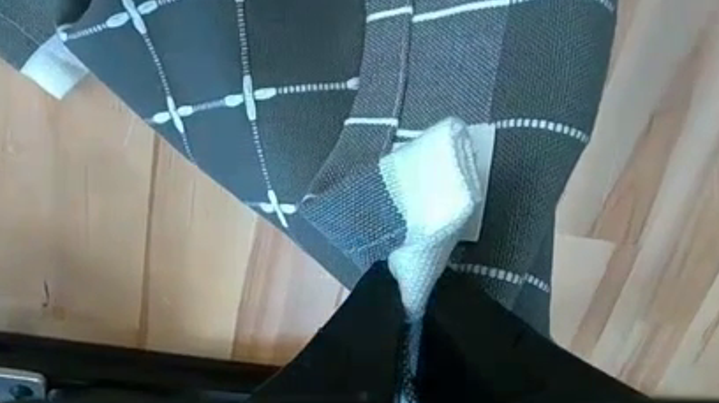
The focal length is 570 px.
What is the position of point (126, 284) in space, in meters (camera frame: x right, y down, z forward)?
(-0.104, 0.037, 0.256)

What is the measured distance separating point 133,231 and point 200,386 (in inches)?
3.17

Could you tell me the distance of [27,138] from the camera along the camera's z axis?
0.727 ft

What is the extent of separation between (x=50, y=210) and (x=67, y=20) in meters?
0.09

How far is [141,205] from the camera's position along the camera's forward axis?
23.8 cm

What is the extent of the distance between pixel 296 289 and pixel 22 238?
4.71 inches

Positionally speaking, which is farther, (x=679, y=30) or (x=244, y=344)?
(x=244, y=344)

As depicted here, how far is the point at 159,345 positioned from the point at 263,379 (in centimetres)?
5.2

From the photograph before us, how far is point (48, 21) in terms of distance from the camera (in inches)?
7.58

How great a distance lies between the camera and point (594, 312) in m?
0.28

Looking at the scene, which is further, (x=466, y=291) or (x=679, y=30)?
(x=679, y=30)

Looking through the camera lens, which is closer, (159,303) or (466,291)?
(466,291)

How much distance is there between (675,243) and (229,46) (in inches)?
8.60

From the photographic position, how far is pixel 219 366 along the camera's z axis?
277mm

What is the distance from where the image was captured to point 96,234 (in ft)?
0.80

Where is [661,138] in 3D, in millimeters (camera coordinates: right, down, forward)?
(128, -27, 240)

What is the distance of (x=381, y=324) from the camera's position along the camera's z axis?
7.4cm

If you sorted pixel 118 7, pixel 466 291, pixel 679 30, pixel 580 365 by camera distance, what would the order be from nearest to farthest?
pixel 580 365 < pixel 466 291 < pixel 118 7 < pixel 679 30

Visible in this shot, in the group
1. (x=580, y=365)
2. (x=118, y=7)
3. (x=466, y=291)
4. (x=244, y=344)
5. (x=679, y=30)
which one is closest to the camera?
(x=580, y=365)

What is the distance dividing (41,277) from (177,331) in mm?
64

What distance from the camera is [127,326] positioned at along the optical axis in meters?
0.27

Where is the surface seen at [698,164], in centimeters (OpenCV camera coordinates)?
(14.8, -1.6, 24.7)

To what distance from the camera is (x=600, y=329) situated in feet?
0.94
